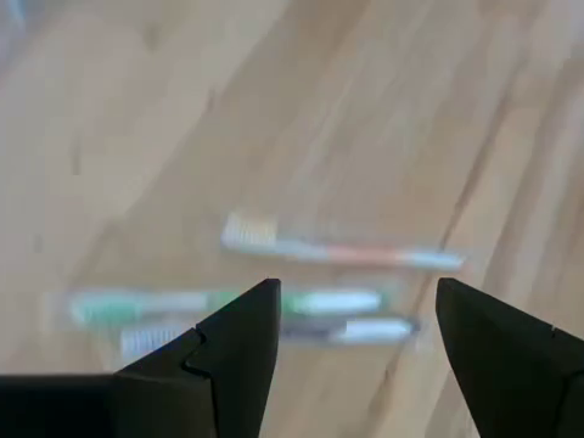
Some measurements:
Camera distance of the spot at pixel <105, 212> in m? 0.220 m
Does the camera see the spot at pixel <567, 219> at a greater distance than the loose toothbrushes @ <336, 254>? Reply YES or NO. YES
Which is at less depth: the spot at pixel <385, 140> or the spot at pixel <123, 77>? the spot at pixel <123, 77>
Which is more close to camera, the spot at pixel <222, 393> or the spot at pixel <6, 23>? the spot at pixel <222, 393>
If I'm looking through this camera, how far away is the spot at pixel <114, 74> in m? 0.235 m
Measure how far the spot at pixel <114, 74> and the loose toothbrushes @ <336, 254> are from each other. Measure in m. 0.170 m
